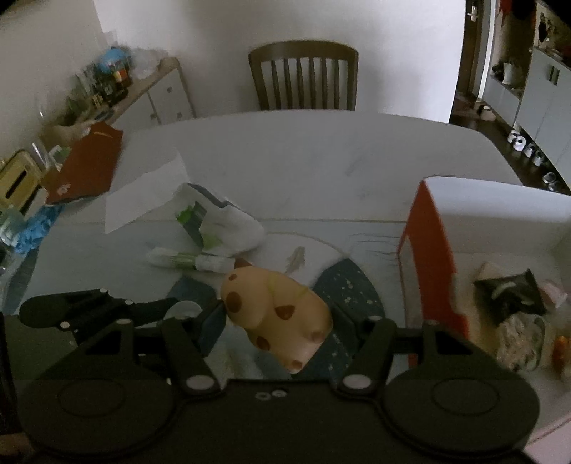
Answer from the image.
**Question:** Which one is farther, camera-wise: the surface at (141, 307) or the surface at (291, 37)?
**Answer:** The surface at (291, 37)

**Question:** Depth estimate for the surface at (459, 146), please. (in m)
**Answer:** Roughly 0.388 m

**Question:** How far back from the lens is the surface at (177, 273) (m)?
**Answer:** Roughly 0.302 m

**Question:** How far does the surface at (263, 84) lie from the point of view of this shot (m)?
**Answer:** Roughly 0.999 m

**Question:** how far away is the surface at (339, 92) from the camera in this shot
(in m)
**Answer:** Roughly 0.975 m

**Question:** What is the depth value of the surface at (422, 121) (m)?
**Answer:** Roughly 0.439 m

